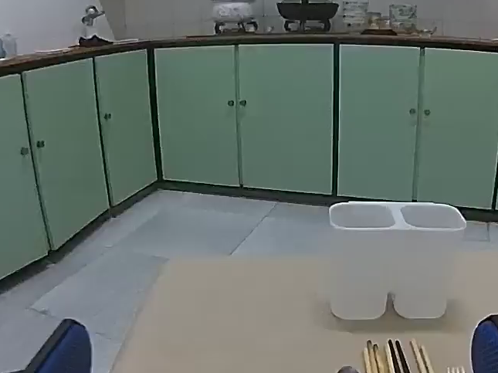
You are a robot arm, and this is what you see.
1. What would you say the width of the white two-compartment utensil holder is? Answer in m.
0.136 m
